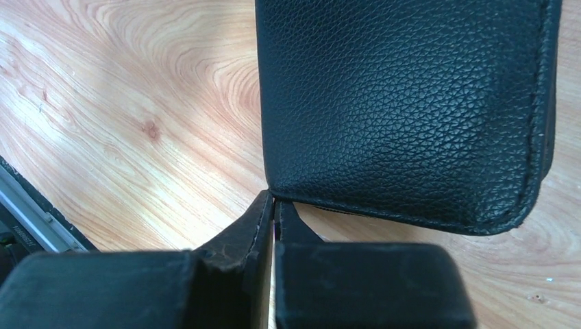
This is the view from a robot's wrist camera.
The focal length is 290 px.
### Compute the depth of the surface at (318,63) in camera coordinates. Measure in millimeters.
It's roughly 116 mm from the lens.

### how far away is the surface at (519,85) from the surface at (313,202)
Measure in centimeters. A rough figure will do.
Close to 8 cm.

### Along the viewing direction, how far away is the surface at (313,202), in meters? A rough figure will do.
I'd say 0.12 m.

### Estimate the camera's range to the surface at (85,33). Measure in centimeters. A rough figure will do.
Estimated at 21 cm.

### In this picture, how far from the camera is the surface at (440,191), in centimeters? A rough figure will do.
9 cm, roughly.

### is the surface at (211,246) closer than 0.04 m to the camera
nope

